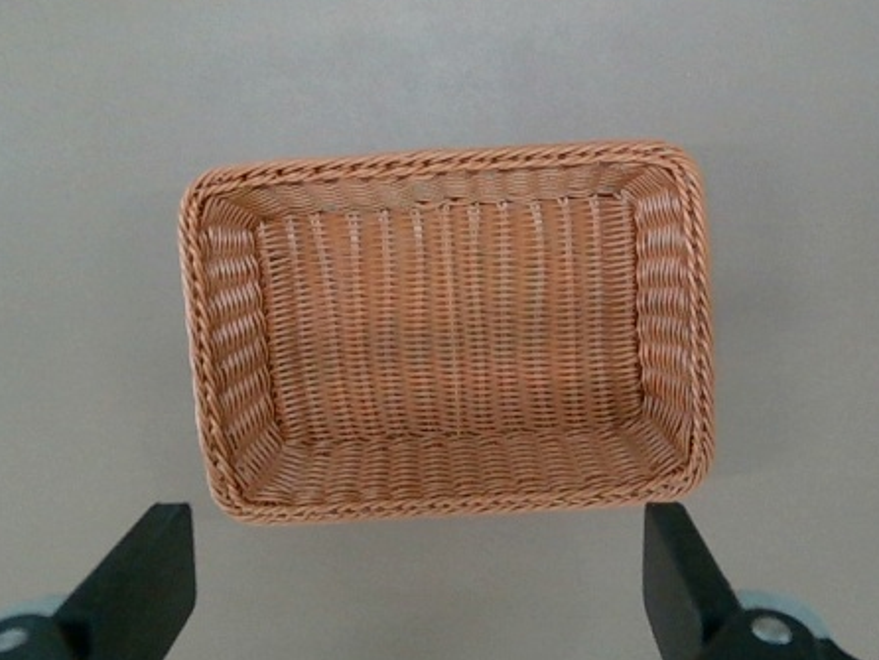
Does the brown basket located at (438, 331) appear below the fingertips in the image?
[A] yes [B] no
B
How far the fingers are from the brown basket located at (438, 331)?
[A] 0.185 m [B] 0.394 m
B
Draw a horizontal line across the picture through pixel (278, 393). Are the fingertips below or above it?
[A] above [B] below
B
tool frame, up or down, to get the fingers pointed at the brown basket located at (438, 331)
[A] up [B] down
B
